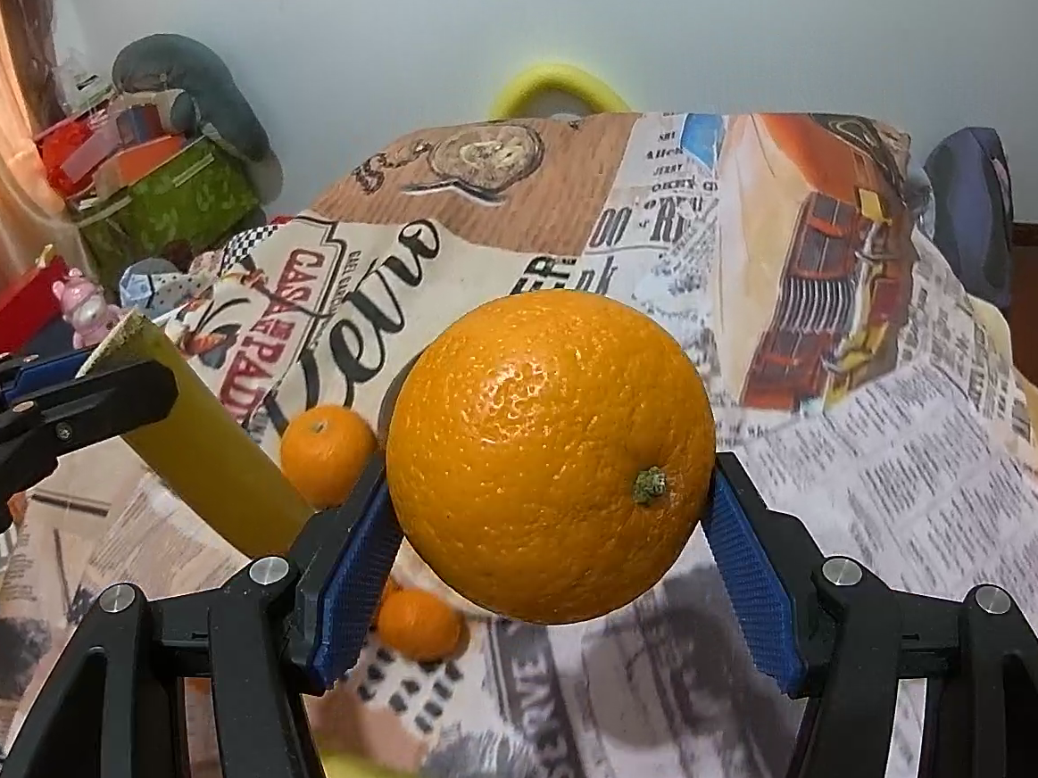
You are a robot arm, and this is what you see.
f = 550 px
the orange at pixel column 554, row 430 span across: 2.3 in
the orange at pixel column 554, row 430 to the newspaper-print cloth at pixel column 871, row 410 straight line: 11.0 in
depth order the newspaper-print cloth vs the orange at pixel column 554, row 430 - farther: the newspaper-print cloth
